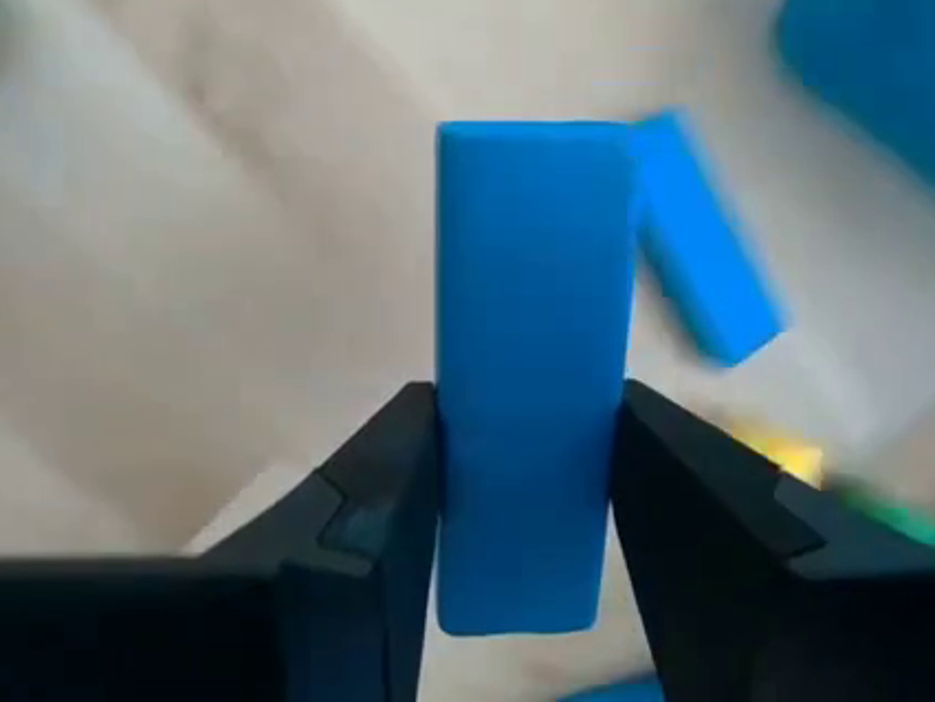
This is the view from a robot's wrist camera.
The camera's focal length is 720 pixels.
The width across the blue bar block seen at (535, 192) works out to 2.3 cm.
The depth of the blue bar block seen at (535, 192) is 8.2 cm.
